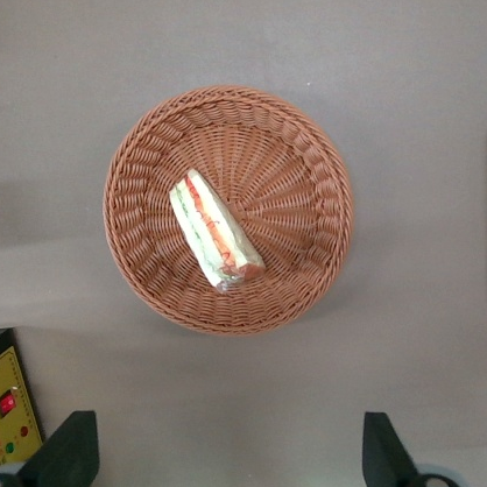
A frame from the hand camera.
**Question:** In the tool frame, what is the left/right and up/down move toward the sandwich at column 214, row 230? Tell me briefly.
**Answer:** You'd move 43 millimetres to the left and 44 millimetres up.

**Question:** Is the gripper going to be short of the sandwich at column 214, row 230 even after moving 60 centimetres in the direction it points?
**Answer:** no

